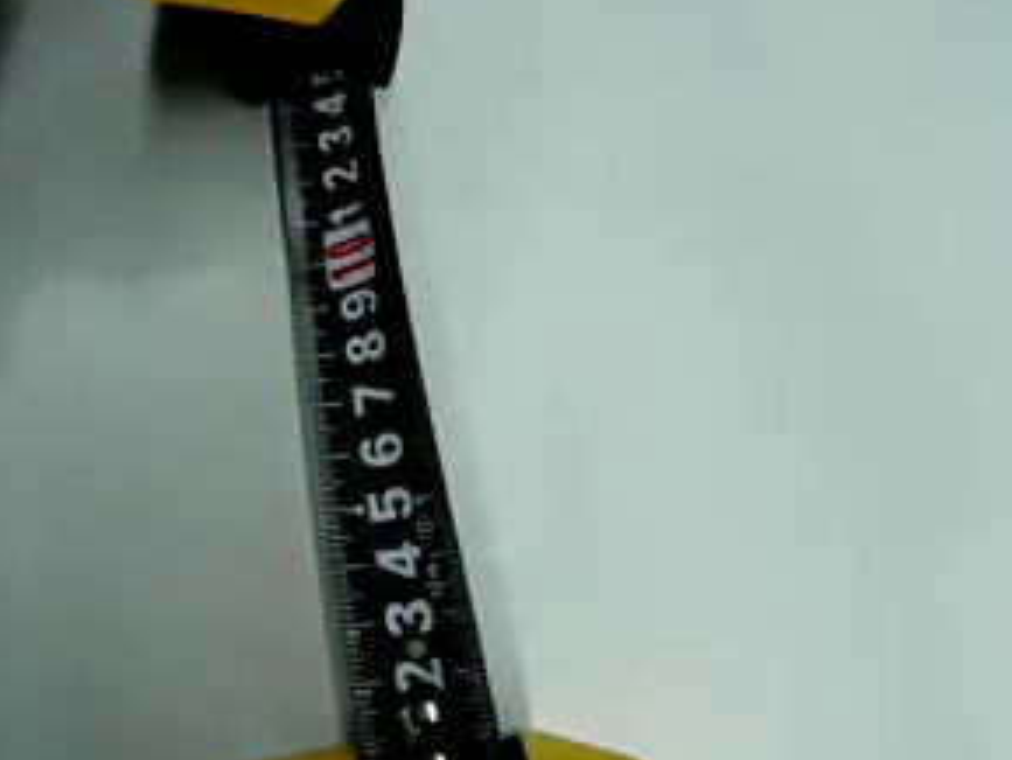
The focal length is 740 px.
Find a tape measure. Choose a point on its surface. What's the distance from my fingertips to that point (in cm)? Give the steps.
Where the fingertips would meet: pixel (458, 715), depth ≈ 12.5 cm
Tape measure: pixel (418, 698), depth ≈ 11.2 cm
Forward = object depth − fingertip depth = 11.2 − 12.5 = -1.3 cm
Right of the fingertips ≈ -0.7 cm
Down from the fingertips ≈ -1.0 cm
Straight-line distance = √(forward² + right² + down²) = √((-1.3)² + (-0.7)² + (-1.0)²) = 1.8 cm
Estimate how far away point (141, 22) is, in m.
0.183
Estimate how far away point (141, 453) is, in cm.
14.4
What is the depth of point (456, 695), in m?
0.112
